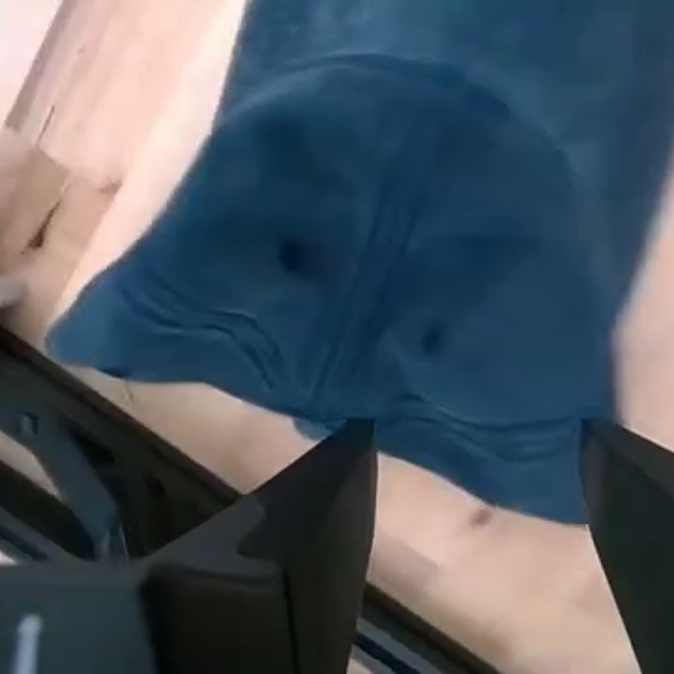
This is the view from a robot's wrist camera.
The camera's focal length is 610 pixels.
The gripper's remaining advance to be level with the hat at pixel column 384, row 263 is 9.8 centimeters.
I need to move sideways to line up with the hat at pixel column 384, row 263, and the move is 2.4 centimeters to the left.
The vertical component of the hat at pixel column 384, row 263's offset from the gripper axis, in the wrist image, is 1.2 centimeters up.
